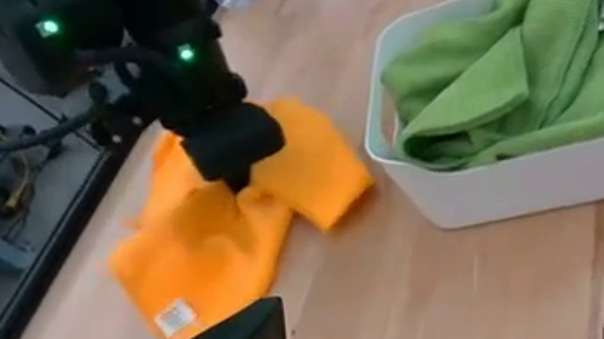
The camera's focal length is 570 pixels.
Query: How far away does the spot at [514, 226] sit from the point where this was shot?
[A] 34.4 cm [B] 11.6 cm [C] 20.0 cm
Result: [A] 34.4 cm
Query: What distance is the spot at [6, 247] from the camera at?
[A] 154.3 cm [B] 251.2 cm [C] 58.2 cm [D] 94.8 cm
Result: [B] 251.2 cm
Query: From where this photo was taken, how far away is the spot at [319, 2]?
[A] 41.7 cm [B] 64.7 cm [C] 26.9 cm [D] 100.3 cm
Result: [B] 64.7 cm
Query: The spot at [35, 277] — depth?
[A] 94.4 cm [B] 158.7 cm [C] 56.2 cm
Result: [C] 56.2 cm
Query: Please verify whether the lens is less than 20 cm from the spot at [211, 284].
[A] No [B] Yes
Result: [A] No
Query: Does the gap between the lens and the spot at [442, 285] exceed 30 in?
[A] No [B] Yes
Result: [A] No
